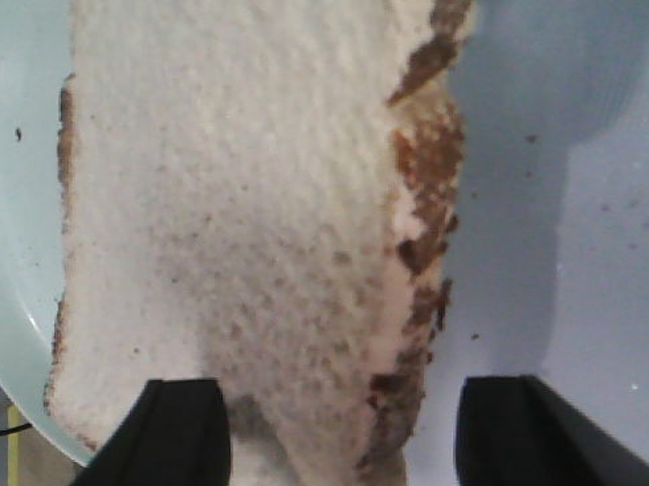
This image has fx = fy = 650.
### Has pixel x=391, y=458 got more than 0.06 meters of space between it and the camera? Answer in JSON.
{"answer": true}

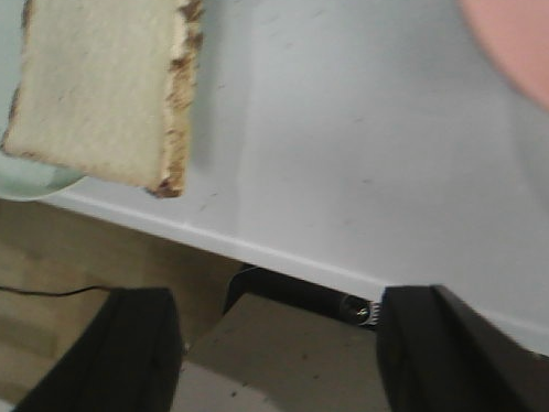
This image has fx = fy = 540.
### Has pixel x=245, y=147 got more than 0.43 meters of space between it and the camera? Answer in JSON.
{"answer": false}

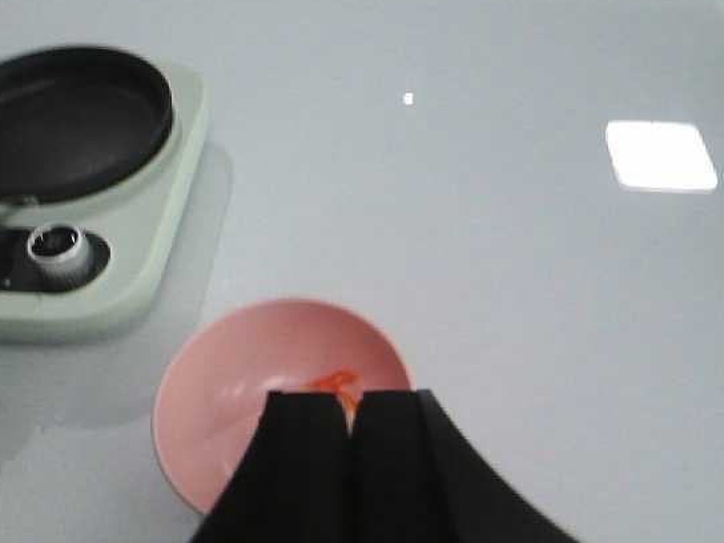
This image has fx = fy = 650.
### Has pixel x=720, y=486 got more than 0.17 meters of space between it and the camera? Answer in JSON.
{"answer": true}

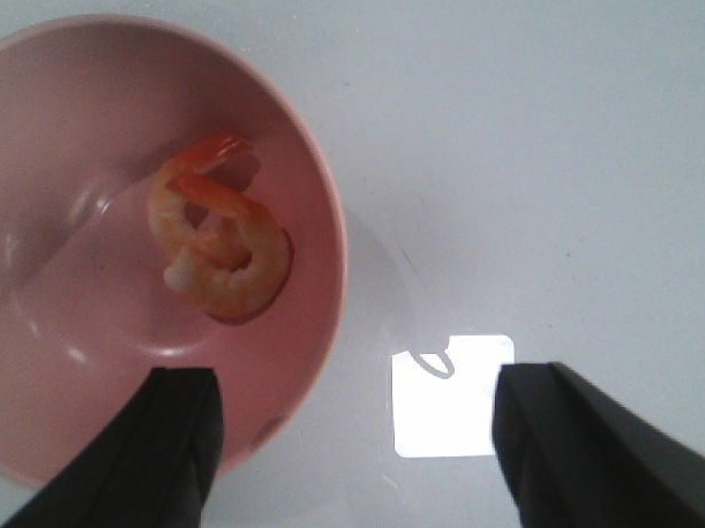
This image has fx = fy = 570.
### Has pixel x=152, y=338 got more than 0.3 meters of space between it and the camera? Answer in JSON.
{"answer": false}

